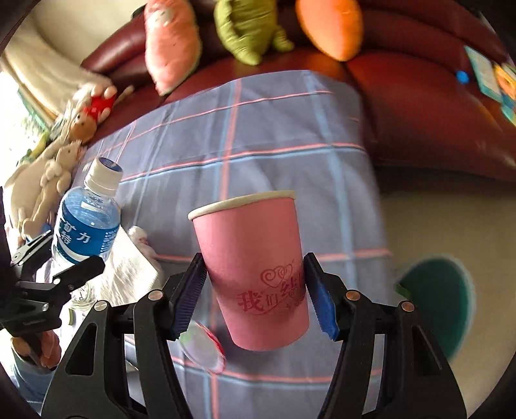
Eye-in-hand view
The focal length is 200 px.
If the photo were rotated 180 degrees, which side of the bottle at (x=88, y=214) would the pink paper cup be on, right or left?
Answer: Left
If this photo were printed on thin paper and held up to a light, would the pink paper cup look to the right or left of the bottle at (x=88, y=214) when seen from the back?
Answer: Left
